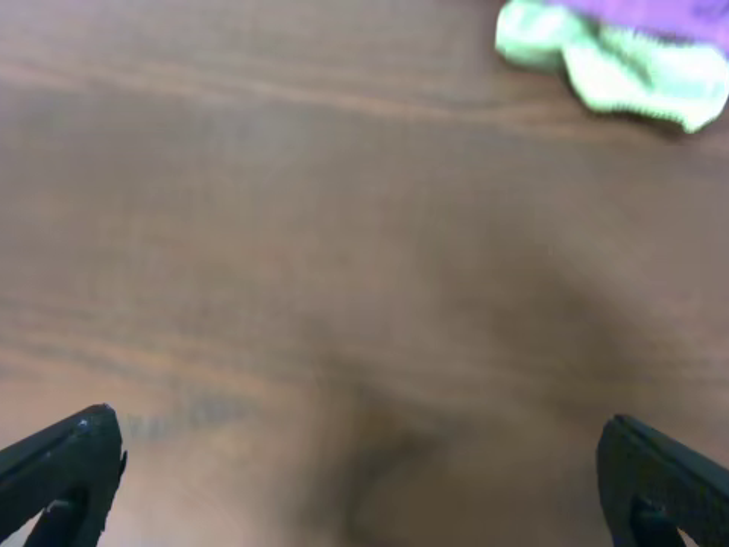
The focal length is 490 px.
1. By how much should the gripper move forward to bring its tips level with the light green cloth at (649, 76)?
22.8 centimetres.
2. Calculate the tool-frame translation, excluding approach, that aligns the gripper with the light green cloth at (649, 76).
Right by 16.6 centimetres, up by 5.7 centimetres.
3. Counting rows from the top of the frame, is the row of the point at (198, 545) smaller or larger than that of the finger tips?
Larger.
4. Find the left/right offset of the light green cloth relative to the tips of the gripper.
Right by 16.6 centimetres.
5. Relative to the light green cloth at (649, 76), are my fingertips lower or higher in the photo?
Lower.
